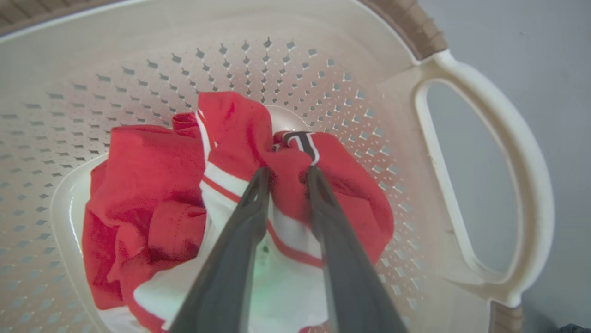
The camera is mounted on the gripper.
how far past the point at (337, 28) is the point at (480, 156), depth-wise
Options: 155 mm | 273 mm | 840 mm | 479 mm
155 mm
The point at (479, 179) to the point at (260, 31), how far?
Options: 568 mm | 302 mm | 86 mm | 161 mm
302 mm
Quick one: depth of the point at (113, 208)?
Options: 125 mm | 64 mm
125 mm
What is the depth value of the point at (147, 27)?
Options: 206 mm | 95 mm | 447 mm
95 mm
